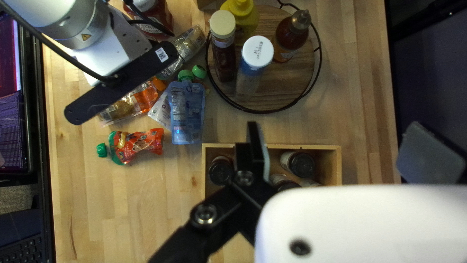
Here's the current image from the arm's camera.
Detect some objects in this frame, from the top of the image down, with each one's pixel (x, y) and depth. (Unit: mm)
yellow mustard bottle: [246, 14]; 403 mm
brown sauce bottle: [291, 33]; 411 mm
clear bottle white cap: [257, 51]; 334 mm
round wooden tray: [281, 85]; 541 mm
blue food pouch: [186, 98]; 523 mm
red food pouch: [123, 146]; 521 mm
wooden box: [327, 158]; 494 mm
spice jar: [301, 164]; 447 mm
spice jar: [221, 170]; 439 mm
spice jar: [280, 182]; 461 mm
spice jar: [304, 182]; 486 mm

